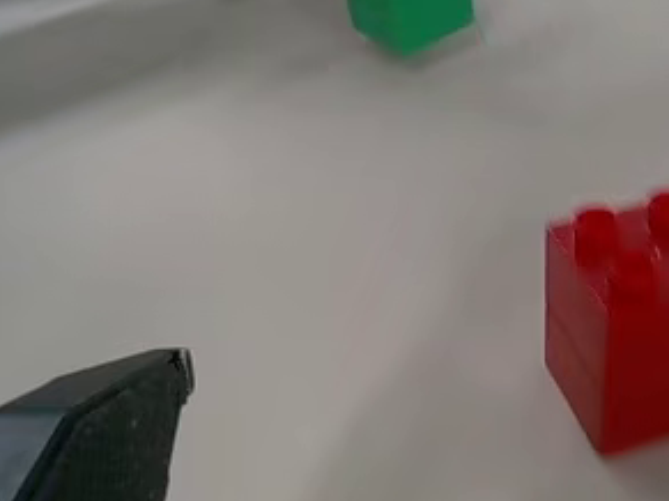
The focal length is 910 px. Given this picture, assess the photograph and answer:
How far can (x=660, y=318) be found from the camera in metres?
0.153

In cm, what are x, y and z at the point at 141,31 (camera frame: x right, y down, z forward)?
(-7.6, -8.7, 38.0)

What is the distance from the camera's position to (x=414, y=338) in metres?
0.208

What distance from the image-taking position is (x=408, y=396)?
194 millimetres

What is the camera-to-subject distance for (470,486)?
0.173m

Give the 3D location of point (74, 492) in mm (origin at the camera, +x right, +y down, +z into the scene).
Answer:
(-21, 19, 75)

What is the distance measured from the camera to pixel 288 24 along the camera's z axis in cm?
36.9

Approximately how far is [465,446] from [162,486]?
9.5 centimetres

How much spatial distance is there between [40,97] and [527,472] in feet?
0.801

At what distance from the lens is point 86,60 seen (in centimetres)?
36.3

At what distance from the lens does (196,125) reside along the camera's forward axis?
311 mm

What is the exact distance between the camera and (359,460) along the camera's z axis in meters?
0.182

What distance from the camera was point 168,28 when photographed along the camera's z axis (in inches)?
14.92

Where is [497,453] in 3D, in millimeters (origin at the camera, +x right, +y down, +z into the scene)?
(33, 41, 178)
